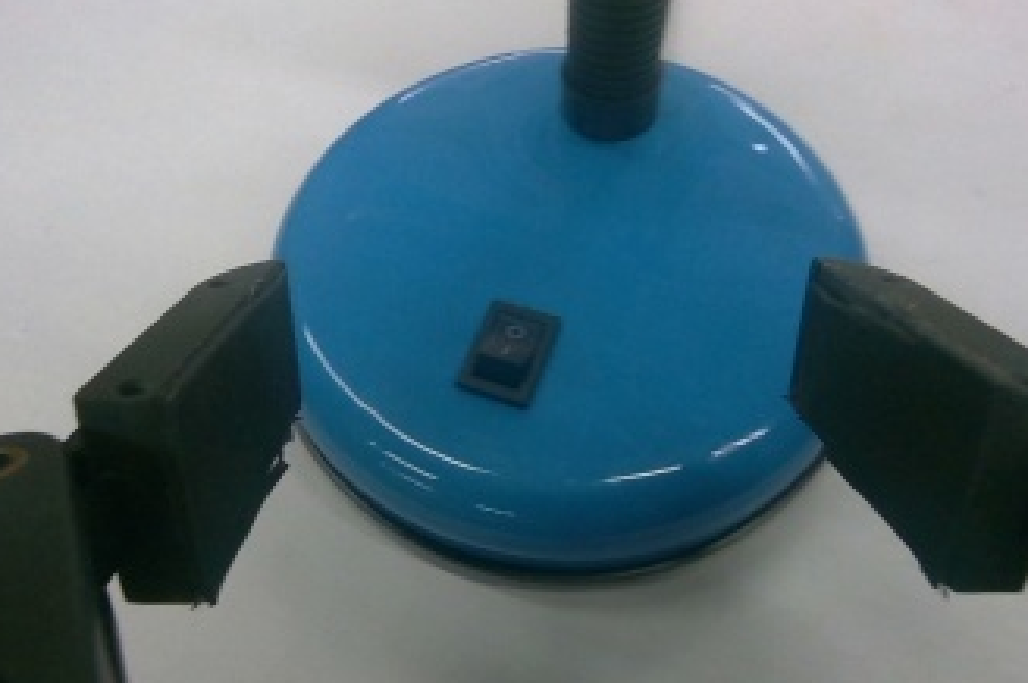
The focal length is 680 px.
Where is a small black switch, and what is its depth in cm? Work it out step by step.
Location: (518, 330)
Endpoints: (474, 338), (544, 366)
Apparent size = √((544 − 474)² + (366 − 338)²) = 75 px
True size ≈ 1.5 cm
Distance = focal length × true size ÷ apparent size = 680 × 1.5 ÷ 75 = 13.6 cm
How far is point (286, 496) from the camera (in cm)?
14.8
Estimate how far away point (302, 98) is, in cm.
21.8
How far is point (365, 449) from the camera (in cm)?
13.1
